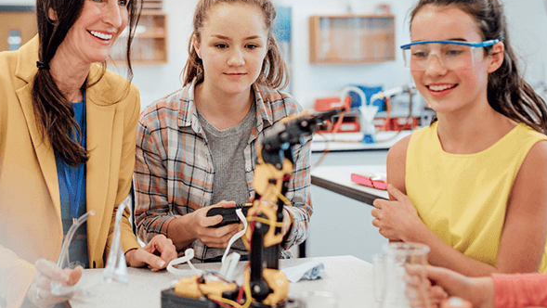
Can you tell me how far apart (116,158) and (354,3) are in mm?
7139

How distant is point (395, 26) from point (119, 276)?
24.7 ft

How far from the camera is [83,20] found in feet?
5.04

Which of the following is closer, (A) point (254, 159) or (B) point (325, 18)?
(A) point (254, 159)

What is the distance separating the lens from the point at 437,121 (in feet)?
5.54

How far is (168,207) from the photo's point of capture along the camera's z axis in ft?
5.79

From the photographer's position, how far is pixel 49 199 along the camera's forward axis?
1.50 m

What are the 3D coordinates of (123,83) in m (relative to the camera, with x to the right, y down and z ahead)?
(-0.37, -0.17, 1.68)

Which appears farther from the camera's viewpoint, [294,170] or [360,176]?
[360,176]

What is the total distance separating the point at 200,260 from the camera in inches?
68.5

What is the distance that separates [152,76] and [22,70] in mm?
6573

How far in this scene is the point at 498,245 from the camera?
4.87ft

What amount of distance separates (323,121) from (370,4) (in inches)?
301

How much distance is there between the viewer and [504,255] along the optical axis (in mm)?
1445

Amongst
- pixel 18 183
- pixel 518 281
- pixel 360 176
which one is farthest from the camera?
pixel 360 176

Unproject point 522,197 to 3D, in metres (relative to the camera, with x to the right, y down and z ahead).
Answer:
(0.50, 0.09, 1.47)

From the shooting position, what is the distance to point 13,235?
58.3 inches

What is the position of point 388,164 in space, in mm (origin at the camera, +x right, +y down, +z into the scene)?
(281, 25, 1743)

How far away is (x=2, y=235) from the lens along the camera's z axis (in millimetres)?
1485

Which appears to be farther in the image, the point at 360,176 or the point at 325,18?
the point at 325,18

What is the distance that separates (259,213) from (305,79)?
7.23 metres

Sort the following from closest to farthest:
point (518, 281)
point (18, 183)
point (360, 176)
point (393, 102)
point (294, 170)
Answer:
point (518, 281) → point (18, 183) → point (294, 170) → point (360, 176) → point (393, 102)

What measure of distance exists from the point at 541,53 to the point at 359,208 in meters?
5.69
